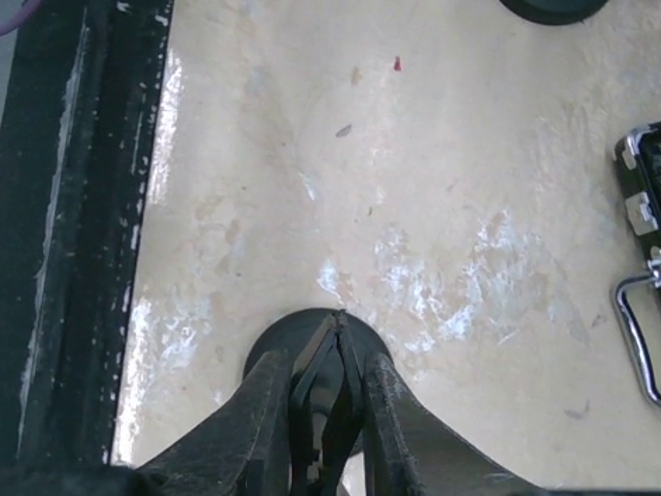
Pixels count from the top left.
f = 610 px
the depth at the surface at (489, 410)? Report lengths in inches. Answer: ~17.2 inches
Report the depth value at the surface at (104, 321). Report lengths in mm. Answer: ~437 millimeters
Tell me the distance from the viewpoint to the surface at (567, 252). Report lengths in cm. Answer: ~45.9 centimeters
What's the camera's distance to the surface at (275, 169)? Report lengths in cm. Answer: ~46.3 centimeters
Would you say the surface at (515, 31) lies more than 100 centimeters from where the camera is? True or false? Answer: False
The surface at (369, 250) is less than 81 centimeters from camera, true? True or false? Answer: True
